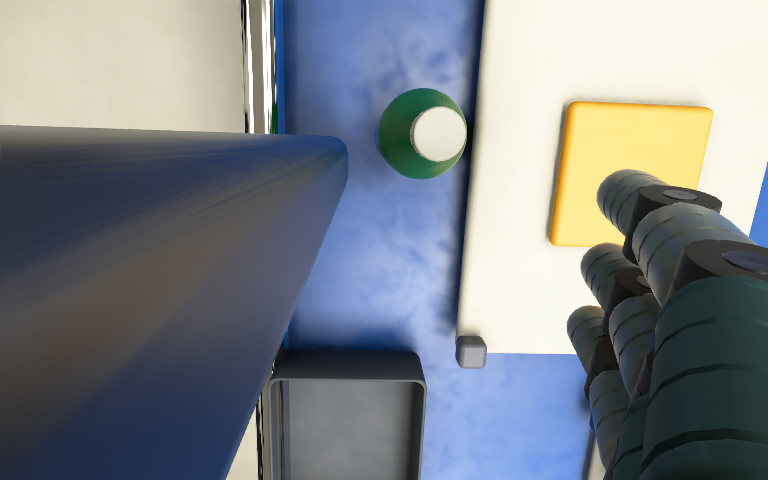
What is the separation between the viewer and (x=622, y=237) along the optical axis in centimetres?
35.5

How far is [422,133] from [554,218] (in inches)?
7.90

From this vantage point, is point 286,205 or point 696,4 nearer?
point 286,205

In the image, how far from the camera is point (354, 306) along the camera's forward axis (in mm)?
412

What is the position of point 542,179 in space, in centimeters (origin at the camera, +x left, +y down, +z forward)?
(-13.5, -5.1, 35.4)

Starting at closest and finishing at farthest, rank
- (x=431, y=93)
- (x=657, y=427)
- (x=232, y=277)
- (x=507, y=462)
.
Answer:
(x=232, y=277) < (x=657, y=427) < (x=431, y=93) < (x=507, y=462)

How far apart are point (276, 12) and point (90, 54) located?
3.230ft

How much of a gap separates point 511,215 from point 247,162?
32.0cm

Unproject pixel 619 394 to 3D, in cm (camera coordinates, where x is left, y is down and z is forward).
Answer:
(-9.2, 6.1, 16.4)

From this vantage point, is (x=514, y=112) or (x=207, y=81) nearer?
(x=514, y=112)

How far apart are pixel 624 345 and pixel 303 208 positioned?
12.2 cm

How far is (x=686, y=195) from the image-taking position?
15.0cm

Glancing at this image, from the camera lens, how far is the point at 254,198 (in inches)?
2.42

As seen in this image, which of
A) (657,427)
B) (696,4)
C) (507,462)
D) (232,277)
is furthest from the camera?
(507,462)

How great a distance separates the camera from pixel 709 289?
0.094m

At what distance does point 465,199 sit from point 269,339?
1.122ft

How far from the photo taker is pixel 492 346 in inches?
15.36

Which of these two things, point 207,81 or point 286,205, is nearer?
point 286,205

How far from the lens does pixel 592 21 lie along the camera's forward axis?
12.84 inches

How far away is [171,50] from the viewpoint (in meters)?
1.023

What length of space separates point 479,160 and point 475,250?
7.8 centimetres

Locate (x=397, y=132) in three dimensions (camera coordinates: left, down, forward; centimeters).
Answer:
(-0.8, -6.1, 23.8)

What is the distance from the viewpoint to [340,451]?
1.451 feet
